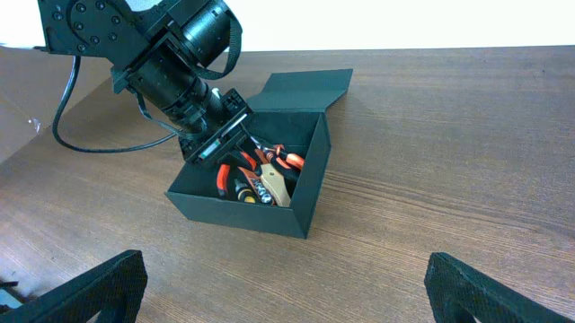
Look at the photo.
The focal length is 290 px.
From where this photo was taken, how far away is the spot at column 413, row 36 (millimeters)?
639 millimeters
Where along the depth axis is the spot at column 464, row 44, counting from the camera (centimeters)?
61 centimeters
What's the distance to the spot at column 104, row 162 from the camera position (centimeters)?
66 centimeters
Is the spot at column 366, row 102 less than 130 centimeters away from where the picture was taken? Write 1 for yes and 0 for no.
1
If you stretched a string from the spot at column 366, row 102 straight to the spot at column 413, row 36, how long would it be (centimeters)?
22 centimeters
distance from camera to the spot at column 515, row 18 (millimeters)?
542 millimeters
